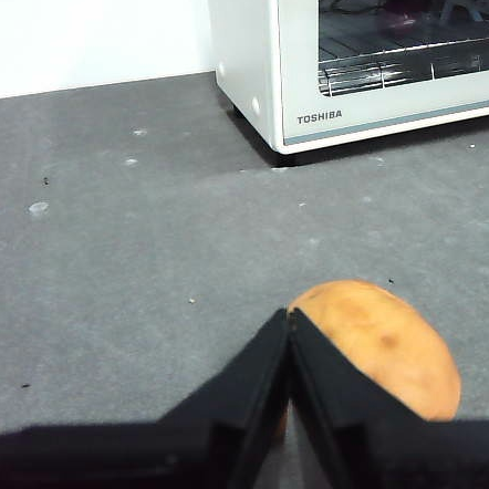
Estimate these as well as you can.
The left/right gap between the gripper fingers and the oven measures 11 cm right.
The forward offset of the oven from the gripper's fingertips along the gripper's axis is 36 cm.
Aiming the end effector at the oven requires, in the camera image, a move up.
